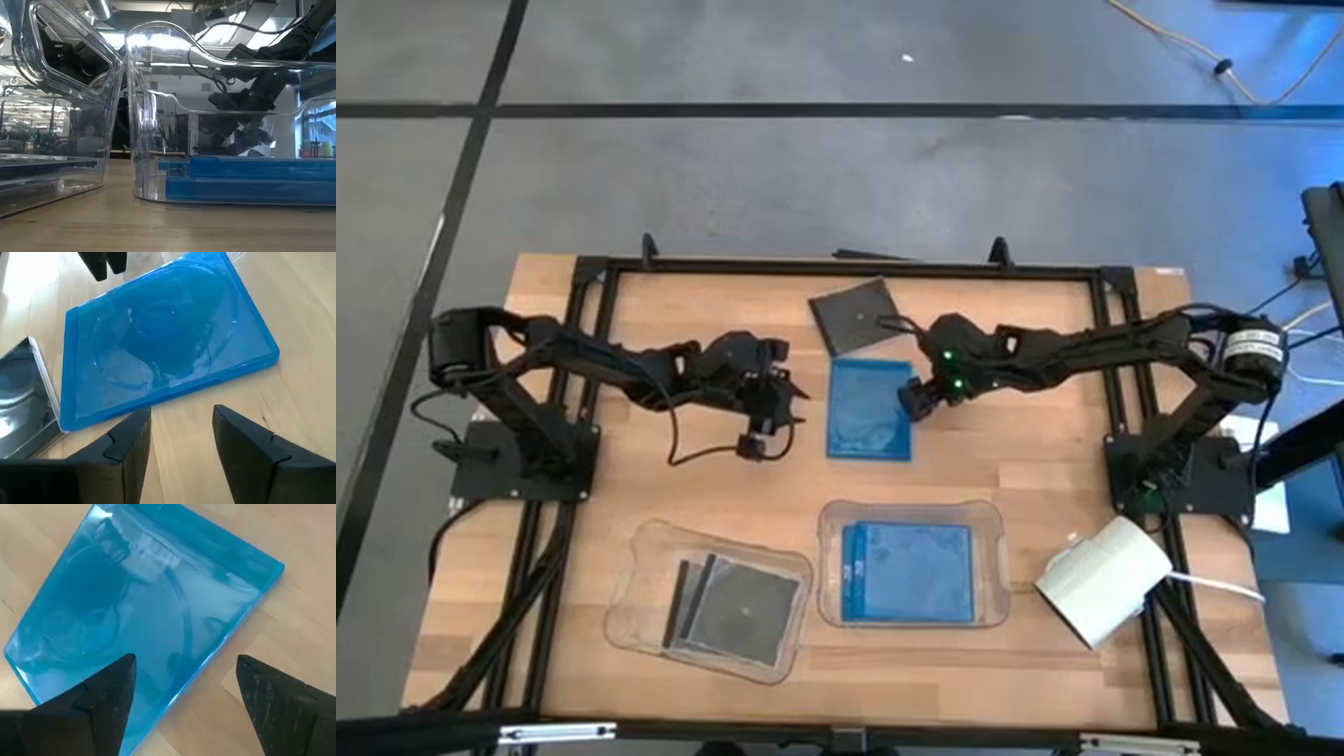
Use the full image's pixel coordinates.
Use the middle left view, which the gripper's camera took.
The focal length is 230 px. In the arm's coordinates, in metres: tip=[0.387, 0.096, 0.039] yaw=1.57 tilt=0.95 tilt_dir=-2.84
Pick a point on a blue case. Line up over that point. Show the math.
Blue case: at (161, 343)
Where the gripper would land: (201, 443)
Error right in the picture: about -0.025 m
Error up in the picture: about 0.086 m
Picture right, in the arm's axes = (cos(yaw), sin(yaw)) = (cos(1.57), sin(1.57)) = (0.001, 1.000)
Picture up, in the arm's axes = (-sin(yaw), cos(yaw)) = (-1.000, 0.001)
Move = error right * picture right + error up * picture up = -0.025 * (0.001, 1.000) + 0.086 * (-1.000, 0.001) = (-0.086, -0.025) m
Goal = tip + move = (0.387, 0.096) + (-0.086, -0.025) = (0.301, 0.071) m
Length of the move = sqrt((-0.086)^2 + (-0.025)^2) = 0.090 m
Lined up before the move (within 0.02 m)? 0.090 >= 0.02, so no
